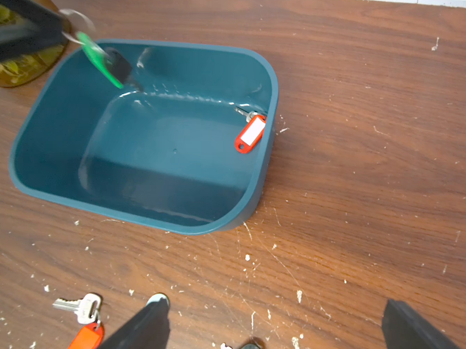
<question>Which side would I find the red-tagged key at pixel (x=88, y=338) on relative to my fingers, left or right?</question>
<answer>left</answer>
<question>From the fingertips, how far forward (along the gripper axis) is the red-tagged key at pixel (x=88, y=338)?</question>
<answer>7.4 cm</answer>
